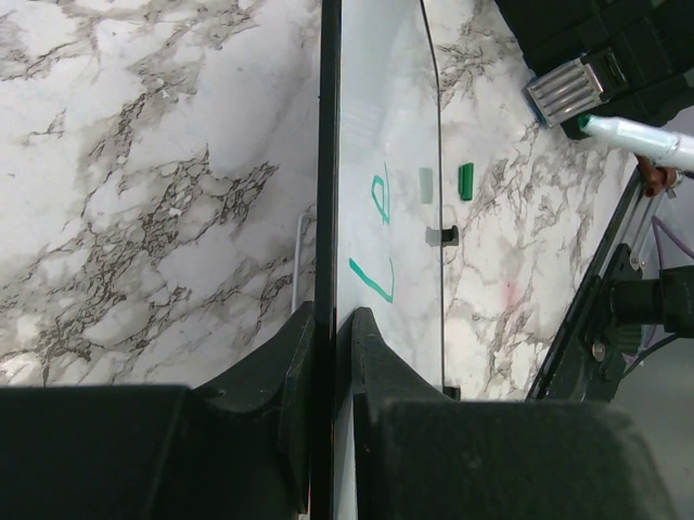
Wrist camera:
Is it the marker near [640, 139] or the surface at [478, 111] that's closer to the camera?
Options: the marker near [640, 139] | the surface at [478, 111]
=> the marker near [640, 139]
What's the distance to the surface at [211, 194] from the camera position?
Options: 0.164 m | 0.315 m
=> 0.315 m
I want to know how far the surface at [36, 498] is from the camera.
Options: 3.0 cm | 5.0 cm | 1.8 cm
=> 3.0 cm
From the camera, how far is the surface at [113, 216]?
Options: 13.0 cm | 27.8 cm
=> 27.8 cm
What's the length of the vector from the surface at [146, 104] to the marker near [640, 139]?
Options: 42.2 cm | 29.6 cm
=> 29.6 cm
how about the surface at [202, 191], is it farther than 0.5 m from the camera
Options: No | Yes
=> No
